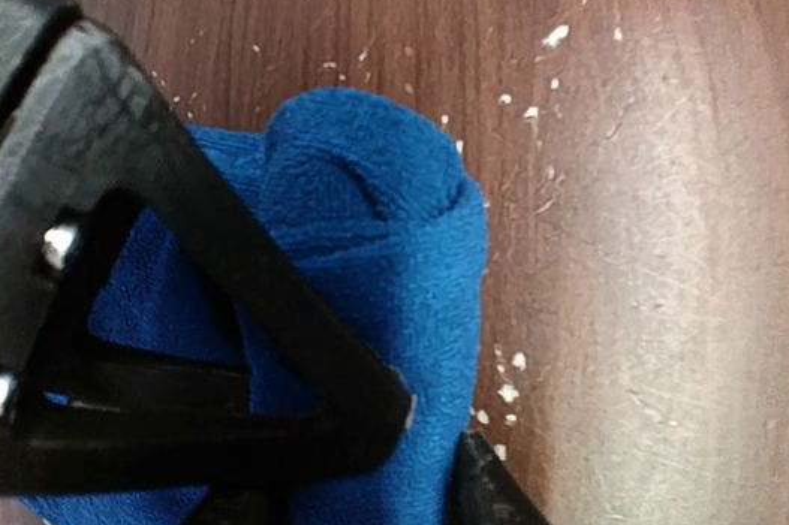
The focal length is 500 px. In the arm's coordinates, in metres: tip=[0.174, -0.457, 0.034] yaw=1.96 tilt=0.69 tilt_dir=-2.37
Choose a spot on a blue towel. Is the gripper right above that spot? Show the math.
Blue towel: at (355, 181)
Where the gripper would land: (365, 456)
Error right in the picture ~ 0.005 m
Error up in the picture ~ 0.052 m
Picture right, in the arm's axes = (cos(yaw), sin(yaw)) = (cos(1.96), sin(1.96)) = (-0.379, 0.925)
Picture up, in the arm's axes = (-sin(yaw), cos(yaw)) = (-0.925, -0.379)
Move = error right * picture right + error up * picture up = 0.005 * (-0.379, 0.925) + 0.052 * (-0.925, -0.379) = (-0.050, -0.015) m
New position = tip + move = (0.174, -0.457) + (-0.050, -0.015) = (0.124, -0.472) m
Distance to move = sqrt((-0.050)**2 + (-0.015)**2) = 0.052 m
Lined up (within 0.02 m)? 0.052 >= 0.02, so no
